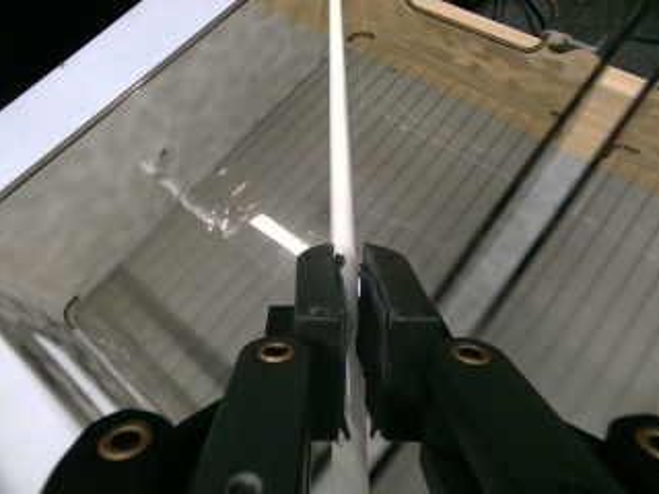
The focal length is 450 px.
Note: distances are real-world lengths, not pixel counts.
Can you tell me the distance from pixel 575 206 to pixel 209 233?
18.7cm

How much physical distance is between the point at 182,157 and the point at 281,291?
0.09 m

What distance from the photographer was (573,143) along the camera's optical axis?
0.24 metres

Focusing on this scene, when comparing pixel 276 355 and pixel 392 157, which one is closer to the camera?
pixel 276 355

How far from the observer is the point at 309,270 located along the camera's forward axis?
89 millimetres

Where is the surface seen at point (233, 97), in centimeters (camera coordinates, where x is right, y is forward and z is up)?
(-5.2, 24.1, 8.1)

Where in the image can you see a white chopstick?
(338, 132)

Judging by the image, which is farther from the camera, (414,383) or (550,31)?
(550,31)

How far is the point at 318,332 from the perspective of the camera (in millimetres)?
74

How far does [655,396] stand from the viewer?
0.19 m

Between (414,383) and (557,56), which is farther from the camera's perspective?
(557,56)

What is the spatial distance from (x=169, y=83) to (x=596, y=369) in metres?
0.23

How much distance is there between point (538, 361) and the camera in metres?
0.20

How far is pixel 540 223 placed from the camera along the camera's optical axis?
0.23 meters

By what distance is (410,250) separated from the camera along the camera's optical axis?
0.738ft

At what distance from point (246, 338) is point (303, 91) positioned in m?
0.15

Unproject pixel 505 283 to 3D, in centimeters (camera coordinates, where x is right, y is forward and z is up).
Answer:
(8.2, 21.3, -1.7)

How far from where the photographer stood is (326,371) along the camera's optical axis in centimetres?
7.4
